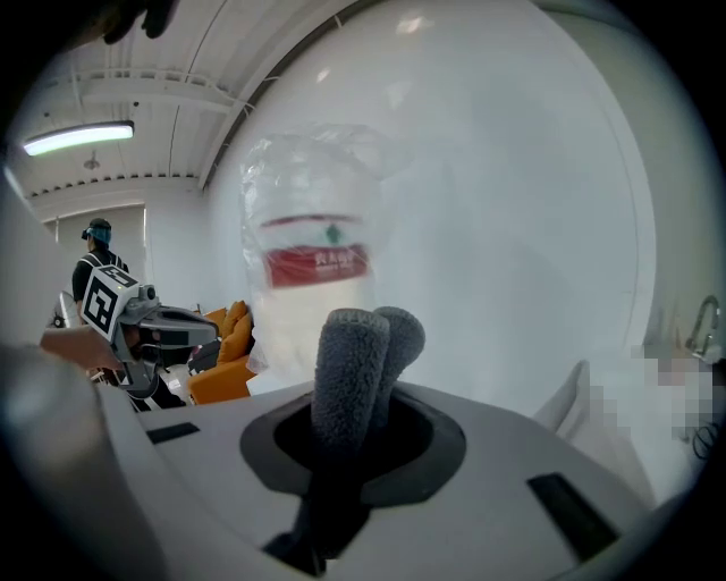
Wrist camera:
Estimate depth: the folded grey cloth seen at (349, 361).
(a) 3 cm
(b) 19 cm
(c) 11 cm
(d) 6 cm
d
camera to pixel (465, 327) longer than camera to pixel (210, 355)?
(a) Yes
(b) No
b
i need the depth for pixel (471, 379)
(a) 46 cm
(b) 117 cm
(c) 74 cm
a
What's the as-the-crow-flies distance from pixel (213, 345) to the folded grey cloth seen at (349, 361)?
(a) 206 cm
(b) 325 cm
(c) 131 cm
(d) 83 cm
a
